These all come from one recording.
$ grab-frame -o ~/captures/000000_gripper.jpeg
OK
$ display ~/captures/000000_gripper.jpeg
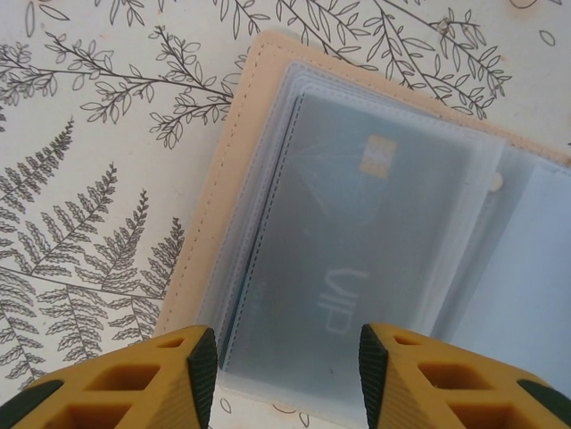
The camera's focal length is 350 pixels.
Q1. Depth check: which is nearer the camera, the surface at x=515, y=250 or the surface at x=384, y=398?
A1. surface at x=384, y=398

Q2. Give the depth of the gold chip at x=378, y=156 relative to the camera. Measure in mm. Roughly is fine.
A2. 101

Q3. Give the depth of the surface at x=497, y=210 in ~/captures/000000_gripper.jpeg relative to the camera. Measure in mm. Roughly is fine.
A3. 109

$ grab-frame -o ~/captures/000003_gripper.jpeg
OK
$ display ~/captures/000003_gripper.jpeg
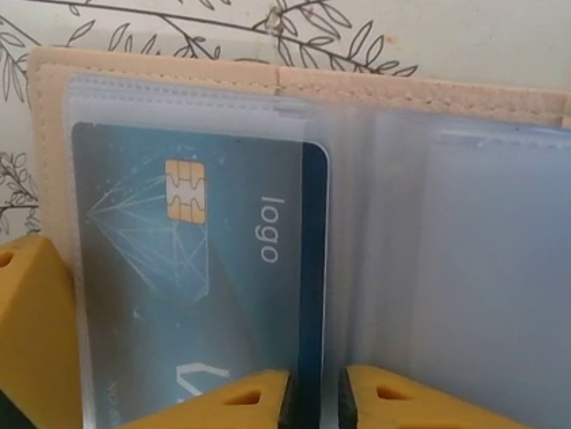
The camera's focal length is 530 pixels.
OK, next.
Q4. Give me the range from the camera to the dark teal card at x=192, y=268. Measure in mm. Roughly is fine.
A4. 100

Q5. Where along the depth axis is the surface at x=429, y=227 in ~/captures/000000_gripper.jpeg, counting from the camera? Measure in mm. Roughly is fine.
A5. 105

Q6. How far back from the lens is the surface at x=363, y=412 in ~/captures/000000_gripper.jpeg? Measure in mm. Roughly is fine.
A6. 115

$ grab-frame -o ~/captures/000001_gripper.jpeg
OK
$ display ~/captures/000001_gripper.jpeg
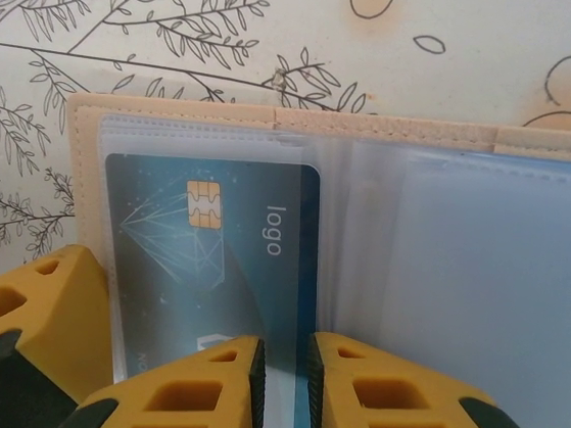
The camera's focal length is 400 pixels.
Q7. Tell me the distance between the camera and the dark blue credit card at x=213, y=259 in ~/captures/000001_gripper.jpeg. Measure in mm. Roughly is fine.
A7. 95

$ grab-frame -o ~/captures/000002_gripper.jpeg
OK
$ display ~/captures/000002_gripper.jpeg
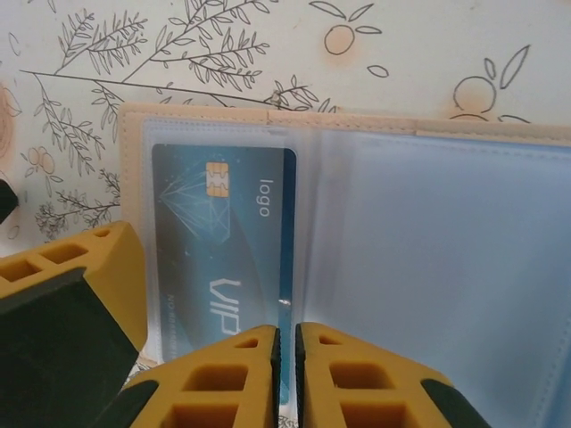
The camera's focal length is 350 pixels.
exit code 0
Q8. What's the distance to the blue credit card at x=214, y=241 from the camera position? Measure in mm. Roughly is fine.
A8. 117

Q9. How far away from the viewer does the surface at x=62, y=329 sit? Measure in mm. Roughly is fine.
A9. 85

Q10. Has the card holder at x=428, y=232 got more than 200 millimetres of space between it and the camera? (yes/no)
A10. no

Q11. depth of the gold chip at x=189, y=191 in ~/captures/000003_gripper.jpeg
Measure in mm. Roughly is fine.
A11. 96

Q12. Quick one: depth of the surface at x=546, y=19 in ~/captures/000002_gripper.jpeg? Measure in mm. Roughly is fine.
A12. 79

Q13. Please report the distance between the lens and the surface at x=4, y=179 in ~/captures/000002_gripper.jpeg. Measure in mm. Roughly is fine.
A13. 177

